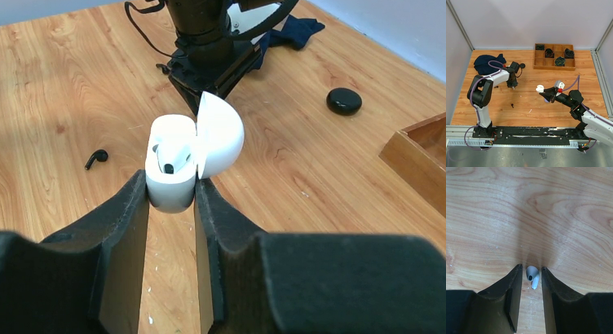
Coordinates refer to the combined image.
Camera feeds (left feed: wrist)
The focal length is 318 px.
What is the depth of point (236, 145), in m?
0.126
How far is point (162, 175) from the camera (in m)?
0.121
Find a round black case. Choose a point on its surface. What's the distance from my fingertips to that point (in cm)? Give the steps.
Where the fingertips would meet: at (172, 179), depth ≈ 14.9 cm
Round black case: at (344, 101), depth ≈ 45.9 cm
Ahead = object depth − fingertip depth = 45.9 − 14.9 = 31.0 cm
Right of the fingertips ≈ 23.7 cm
Down from the fingertips ≈ -7.2 cm
Distance = √(ahead² + right² + down²) = √(31.0² + 23.7² + (-7.2)²) = 39.7 cm
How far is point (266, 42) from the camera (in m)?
0.516
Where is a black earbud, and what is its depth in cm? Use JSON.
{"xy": [96, 158], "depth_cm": 40.0}
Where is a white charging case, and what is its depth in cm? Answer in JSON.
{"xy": [170, 188], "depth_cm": 12.1}
